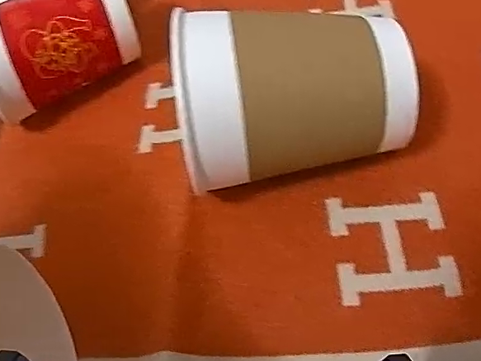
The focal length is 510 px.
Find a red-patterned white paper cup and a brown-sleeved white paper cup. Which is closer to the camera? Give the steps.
Red-patterned white paper cup: at (49, 37), depth ≈ 22.5 cm
Brown-sleeved white paper cup: at (297, 95), depth ≈ 16.7 cm
Comparison: 16.7 < 22.5
Closer to the camera: brown-sleeved white paper cup
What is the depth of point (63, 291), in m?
0.216
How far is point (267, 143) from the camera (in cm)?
17.4
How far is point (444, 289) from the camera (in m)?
0.174
